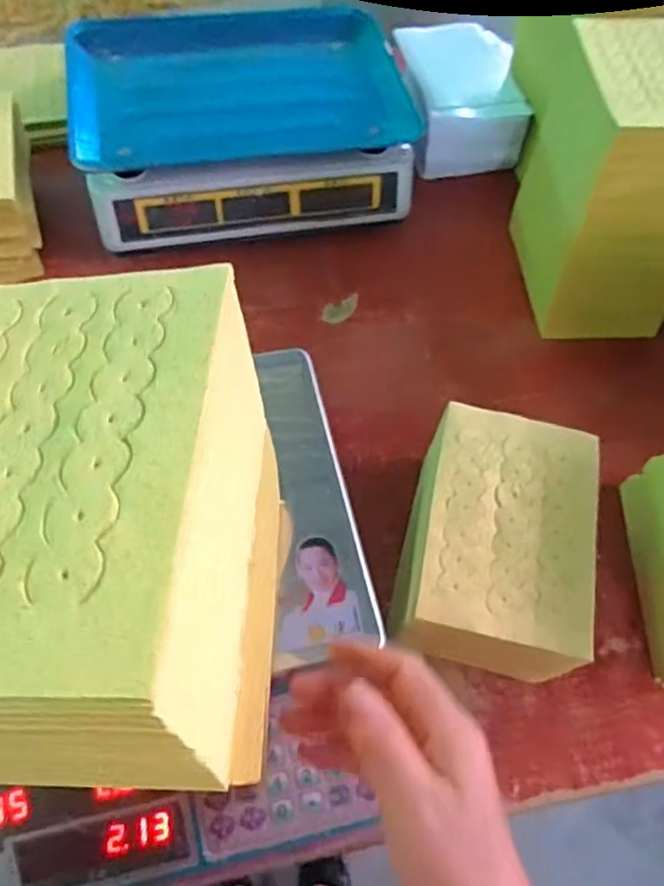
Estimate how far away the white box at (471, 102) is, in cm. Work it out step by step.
Endpoints: (452, 23), (481, 174)
Real size ≈ 18.1 cm
Apparent size = √((481 - 452)² + (174 - 23)²) = 154 px
Focal length ≈ 620 px
Depth = focal length × real size / apparent size = 620 × 18.1 / 154 = 72.9 cm
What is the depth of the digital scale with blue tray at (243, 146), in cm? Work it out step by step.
Endpoints: (67, 144), (423, 119)
Real size ≈ 38.2 cm
Apparent size = √((423 - 67)² + (144 - 119)²) = 357 px
Depth = focal length × real size / apparent size = 620 × 38.2 / 357 = 66.3 cm
